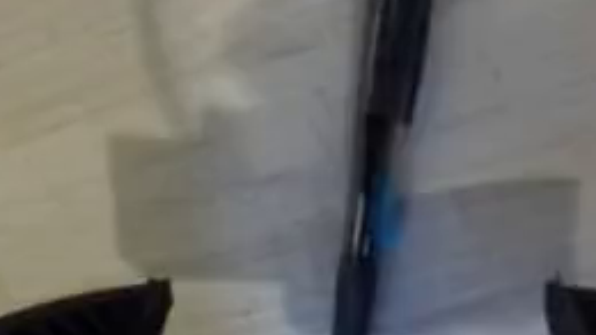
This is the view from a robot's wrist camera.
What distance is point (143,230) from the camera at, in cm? 25.2 cm
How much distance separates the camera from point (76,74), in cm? 24.0 cm
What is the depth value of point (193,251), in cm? 25.2 cm
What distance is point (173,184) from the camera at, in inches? 9.7 in
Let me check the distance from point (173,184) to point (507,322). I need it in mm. 107 mm
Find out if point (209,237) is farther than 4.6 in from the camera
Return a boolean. True
